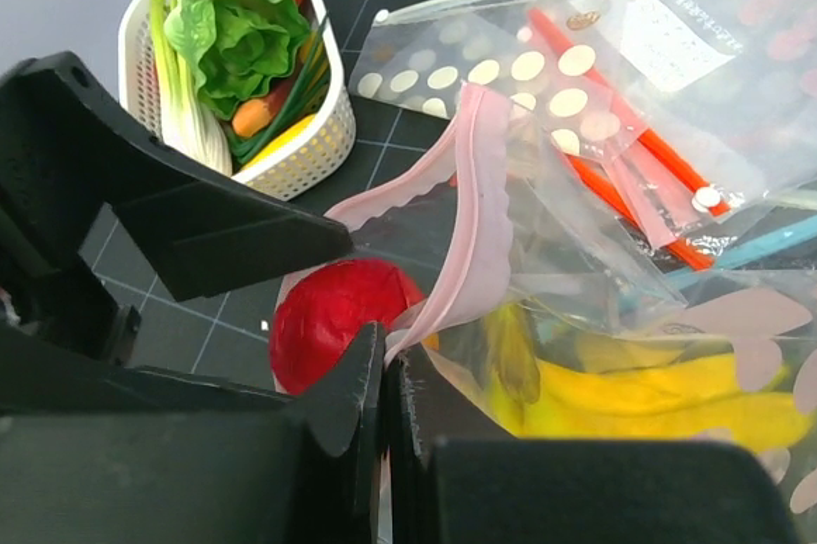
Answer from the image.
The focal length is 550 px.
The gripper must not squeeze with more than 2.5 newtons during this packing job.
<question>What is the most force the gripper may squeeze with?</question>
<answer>The gripper may squeeze with at most 2.5 newtons.</answer>
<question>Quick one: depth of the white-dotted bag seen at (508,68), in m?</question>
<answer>0.480 m</answer>
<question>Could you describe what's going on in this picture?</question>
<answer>Black gripper fingers are at a clear zip bag with a pink seal, and a round red item sits by its opening. Yellow banana-like items show through the clear plastic, and other spotted bags lie nearby. A white basket of vegetables stands on a dark surface marked with a light grid.</answer>
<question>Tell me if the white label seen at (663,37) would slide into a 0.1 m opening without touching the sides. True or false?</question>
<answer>true</answer>
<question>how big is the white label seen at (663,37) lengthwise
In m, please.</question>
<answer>0.085 m</answer>
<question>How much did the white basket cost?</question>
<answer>Can't tell from the photo.</answer>
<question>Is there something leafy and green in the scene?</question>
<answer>Yes, there is.</answer>
